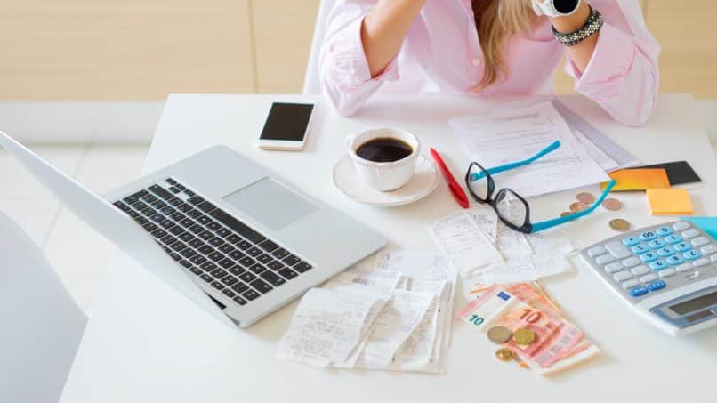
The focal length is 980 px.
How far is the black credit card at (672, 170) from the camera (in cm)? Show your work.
Opposite edges: (632, 167), (701, 181)
Real span across the line of sight ≈ 10.1 cm
Span in pixels = √((701 − 632)² + (181 − 167)²) = 70 px
Depth = focal length × real span ÷ span in pixels = 980 × 10.1 ÷ 70 = 141.4 cm
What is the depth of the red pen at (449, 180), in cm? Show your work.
Opposite edges: (431, 147), (467, 208)
Real span across the line of sight ≈ 10.1 cm
Span in pixels = √((467 − 431)² + (208 − 147)²) = 71 px
Depth = focal length × real span ÷ span in pixels = 980 × 10.1 ÷ 71 = 139.4 cm
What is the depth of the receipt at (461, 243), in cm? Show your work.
Opposite edges: (450, 214), (480, 270)
Real span across the line of sight ≈ 8.3 cm
Span in pixels = √((480 − 450)² + (270 − 214)²) = 64 px
Depth = focal length × real span ÷ span in pixels = 980 × 8.3 ÷ 64 = 127.1 cm
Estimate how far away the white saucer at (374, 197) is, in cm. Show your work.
Opposite edges: (333, 181), (439, 181)
Real span across the line of sight ≈ 15.1 cm
Span in pixels = 439 − 333 = 106 px
Depth = focal length × real span ÷ span in pixels = 980 × 15.1 ÷ 106 = 139.6 cm
